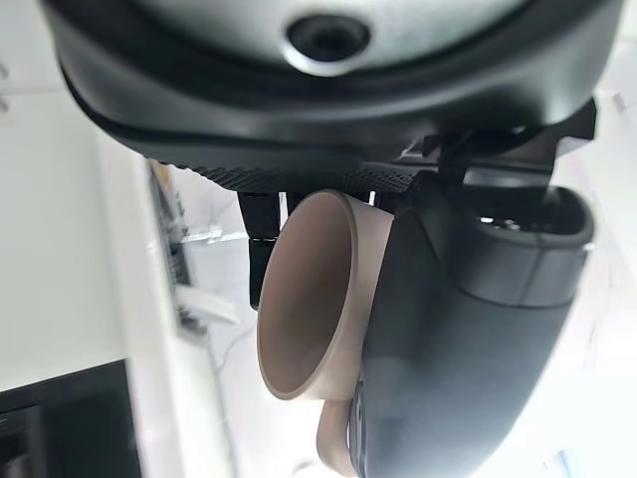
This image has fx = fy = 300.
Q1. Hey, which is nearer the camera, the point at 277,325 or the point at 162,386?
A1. It looks like the point at 277,325 is nearer.

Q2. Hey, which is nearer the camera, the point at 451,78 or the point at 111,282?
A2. It looks like the point at 451,78 is nearer.

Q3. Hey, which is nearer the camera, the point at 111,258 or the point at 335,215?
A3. It looks like the point at 335,215 is nearer.

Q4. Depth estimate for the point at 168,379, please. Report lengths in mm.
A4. The camera is 331 mm from the point at 168,379.

